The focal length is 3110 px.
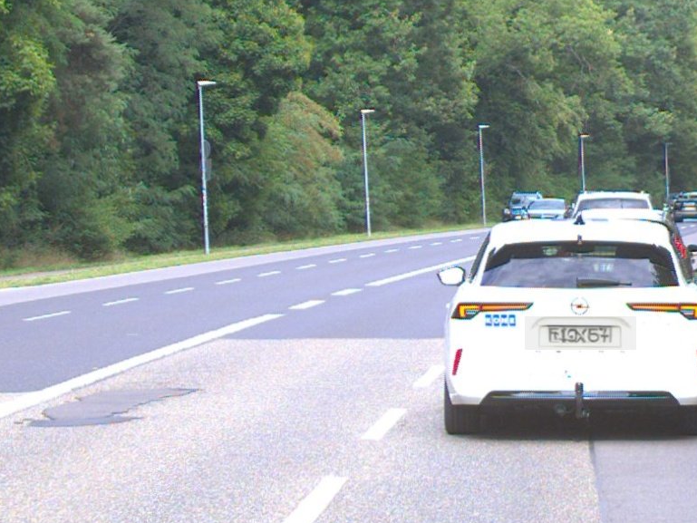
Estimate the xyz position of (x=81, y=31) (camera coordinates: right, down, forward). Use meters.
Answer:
(-6.50, -5.57, 75.82)

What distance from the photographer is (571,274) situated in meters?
19.1

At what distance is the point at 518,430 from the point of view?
2083cm

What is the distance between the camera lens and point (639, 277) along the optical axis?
63.0 feet

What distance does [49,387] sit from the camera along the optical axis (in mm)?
26183

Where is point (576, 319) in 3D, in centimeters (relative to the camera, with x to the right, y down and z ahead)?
(139, 35, 1887)

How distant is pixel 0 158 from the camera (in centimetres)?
7180

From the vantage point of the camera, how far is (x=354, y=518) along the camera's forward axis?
1502cm

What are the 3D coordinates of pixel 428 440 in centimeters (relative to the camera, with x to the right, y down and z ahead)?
(52, 115, 2011)

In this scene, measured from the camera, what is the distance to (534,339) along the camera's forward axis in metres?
19.0

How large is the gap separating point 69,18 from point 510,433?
56437mm

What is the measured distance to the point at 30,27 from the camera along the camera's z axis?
236ft

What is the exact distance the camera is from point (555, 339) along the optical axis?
1895 cm
